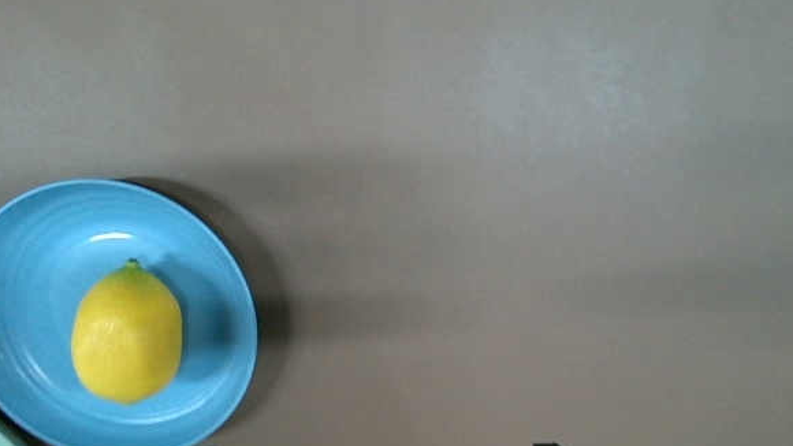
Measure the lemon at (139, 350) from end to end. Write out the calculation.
Real size ~ 7.5 cm
Endpoints: (84, 295), (170, 381)
Apparent size = sqrt((170 - 84)**2 + (381 - 295)**2) = 122 px
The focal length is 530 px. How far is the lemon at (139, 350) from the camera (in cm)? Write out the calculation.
Distance = focal length * real size / apparent size = 530 * 7.5 / 122 = 32.6 cm
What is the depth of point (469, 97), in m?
0.345
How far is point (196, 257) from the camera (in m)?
0.359
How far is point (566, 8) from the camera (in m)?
0.334
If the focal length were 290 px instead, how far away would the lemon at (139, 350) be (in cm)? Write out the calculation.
Distance = focal length * real size / apparent size = 290 * 7.5 / 122 = 17.8 cm
